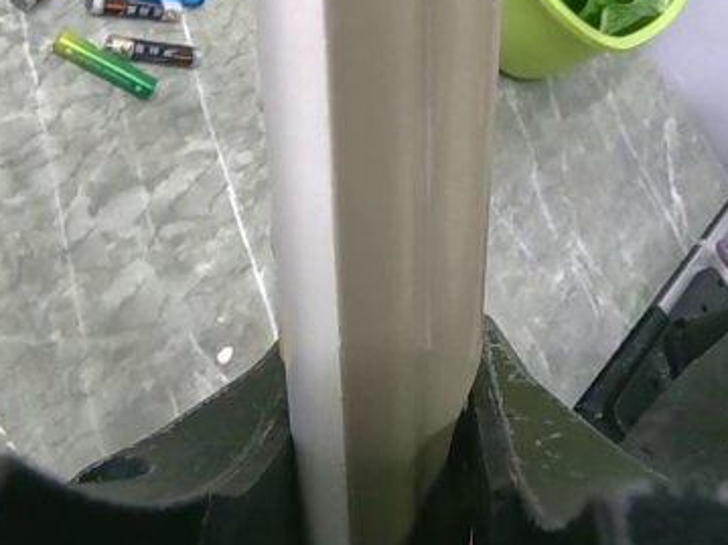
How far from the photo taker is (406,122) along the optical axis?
0.069 meters

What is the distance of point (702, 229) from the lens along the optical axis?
0.606m

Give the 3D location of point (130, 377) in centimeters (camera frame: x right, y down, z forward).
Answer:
(-8.6, 3.9, 30.8)

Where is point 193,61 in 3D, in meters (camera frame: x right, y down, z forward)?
(-0.080, -0.100, 0.381)

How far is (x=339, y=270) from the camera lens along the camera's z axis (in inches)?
2.97

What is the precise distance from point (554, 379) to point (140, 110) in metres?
0.257

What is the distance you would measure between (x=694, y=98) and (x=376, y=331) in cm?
71.5

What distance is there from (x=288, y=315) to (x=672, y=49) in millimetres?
709

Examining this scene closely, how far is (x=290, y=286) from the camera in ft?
0.257

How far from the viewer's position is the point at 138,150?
0.348m

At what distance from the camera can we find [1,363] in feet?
0.934

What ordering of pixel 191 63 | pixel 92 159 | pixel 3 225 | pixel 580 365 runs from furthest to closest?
pixel 580 365 → pixel 191 63 → pixel 92 159 → pixel 3 225

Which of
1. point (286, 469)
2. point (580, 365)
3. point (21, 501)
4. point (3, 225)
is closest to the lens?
point (21, 501)

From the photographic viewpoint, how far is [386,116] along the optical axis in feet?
0.225

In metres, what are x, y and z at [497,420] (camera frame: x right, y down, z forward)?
(0.016, 0.017, 0.092)

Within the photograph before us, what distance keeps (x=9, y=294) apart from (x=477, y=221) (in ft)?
0.821

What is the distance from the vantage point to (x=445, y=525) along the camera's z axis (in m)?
0.101

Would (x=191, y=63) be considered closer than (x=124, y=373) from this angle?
No

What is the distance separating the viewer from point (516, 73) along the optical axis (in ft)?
1.708

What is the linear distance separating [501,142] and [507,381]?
16.16 inches

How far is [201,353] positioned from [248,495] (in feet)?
0.859
